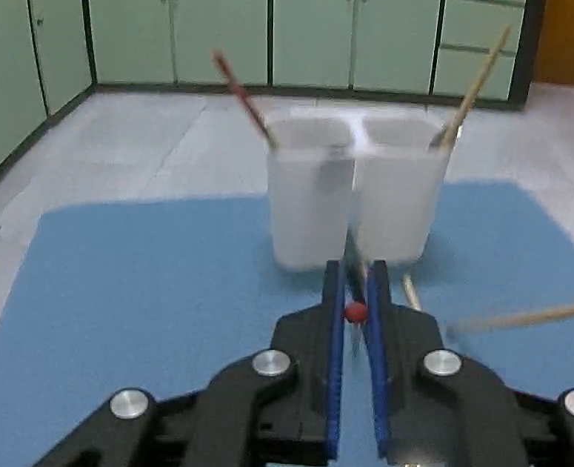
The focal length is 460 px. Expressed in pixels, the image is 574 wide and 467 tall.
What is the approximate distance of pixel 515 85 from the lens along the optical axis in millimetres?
1786

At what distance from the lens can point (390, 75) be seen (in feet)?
6.120

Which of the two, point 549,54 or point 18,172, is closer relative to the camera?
point 18,172

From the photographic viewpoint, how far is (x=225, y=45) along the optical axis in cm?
189.5

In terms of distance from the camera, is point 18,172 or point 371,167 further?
point 18,172

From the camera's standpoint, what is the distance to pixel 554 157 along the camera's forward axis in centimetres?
154.4

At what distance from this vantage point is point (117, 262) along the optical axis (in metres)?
0.416

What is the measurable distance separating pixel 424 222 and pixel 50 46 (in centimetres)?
188.2

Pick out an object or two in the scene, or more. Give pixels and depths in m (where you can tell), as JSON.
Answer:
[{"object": "white two-compartment holder", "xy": [352, 192], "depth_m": 0.363}, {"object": "blue mat", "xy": [130, 310], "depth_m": 0.370}, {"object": "red-ended chopstick", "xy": [356, 312]}]

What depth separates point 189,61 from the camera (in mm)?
1967

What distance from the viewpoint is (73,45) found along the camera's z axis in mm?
1836

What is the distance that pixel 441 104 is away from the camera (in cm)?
190.9

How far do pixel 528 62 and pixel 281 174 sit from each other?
186.6 centimetres

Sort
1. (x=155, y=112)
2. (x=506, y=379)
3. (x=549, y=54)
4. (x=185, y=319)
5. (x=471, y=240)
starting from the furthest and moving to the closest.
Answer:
(x=549, y=54) → (x=155, y=112) → (x=471, y=240) → (x=185, y=319) → (x=506, y=379)

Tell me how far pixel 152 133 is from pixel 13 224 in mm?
695

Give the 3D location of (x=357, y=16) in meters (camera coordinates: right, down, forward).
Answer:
(0.278, -0.897, 1.726)

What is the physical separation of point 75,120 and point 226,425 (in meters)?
2.100

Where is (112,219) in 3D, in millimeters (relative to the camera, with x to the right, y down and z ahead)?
(-188, -10, 467)
